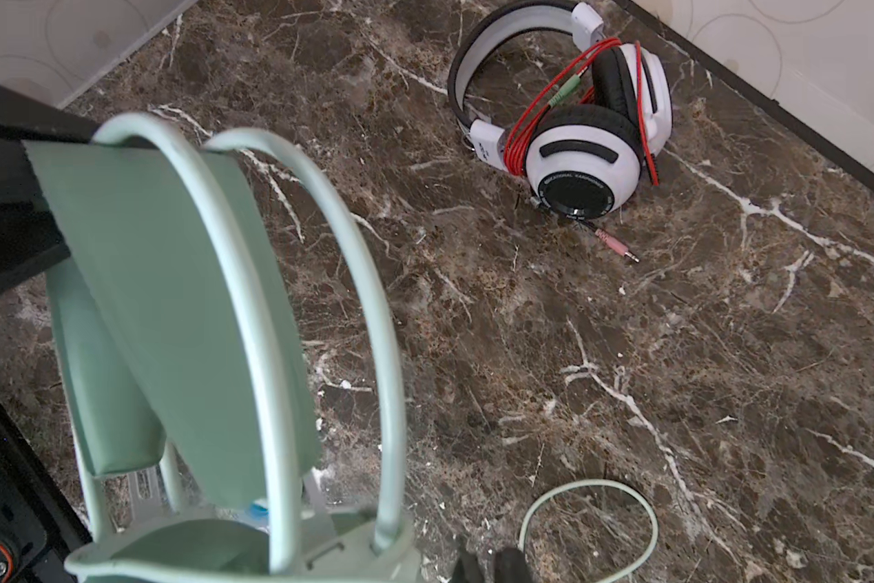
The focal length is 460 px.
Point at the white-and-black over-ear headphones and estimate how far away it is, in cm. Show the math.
Position in the image: (581, 150)
Opposite edges: (515, 174), (608, 38)
Size in pixels = sqrt((608 - 515)^2 + (174 - 38)^2) = 165 px
Real size: about 13.8 cm
Depth = focal length * real size / size in pixels = 460 * 13.8 / 165 = 38.5 cm
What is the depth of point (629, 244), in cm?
44.2
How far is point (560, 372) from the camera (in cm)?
41.3
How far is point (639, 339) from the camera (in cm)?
41.8
